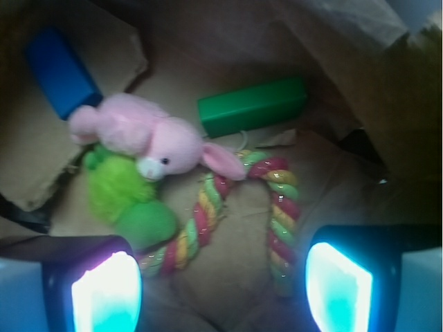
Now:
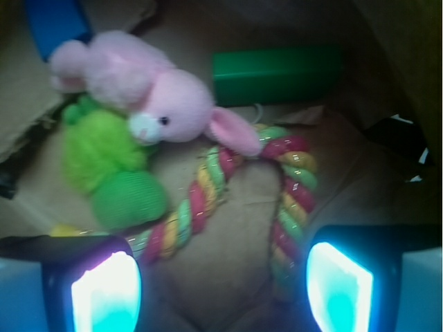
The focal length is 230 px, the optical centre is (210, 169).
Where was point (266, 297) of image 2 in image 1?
[270, 293]
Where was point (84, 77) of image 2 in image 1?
[97, 134]
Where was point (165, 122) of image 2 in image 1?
[166, 162]
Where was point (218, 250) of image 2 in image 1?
[224, 257]
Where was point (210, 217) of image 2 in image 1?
[214, 231]
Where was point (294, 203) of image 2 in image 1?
[281, 212]
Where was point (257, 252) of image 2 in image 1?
[258, 256]
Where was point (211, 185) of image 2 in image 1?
[210, 205]
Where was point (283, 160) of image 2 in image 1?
[267, 178]
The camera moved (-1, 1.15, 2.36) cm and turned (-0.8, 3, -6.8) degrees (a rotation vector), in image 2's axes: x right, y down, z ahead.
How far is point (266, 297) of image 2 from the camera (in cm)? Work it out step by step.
Same point in image 1: (270, 293)
Lens distortion: small
Corrected for the turn = (270, 293) rotated by (0.8, -3, 6.8) degrees = (242, 293)
Disparity in x = 242 − 266 = -24 px
Pixels from centre = 242 − 210 = 32 px
Depth = (focal length × move right − pixels from centre × move ahead) / disparity = (230 × (-1) − 32 × 2.36) / (-24) = (-230 − 75.52) / (-24) = -305.52 / (-24) = 12.7 cm
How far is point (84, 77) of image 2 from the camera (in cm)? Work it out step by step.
Same point in image 1: (97, 134)
Lens distortion: too large to triangulate
Depth ≈ 9.7 cm
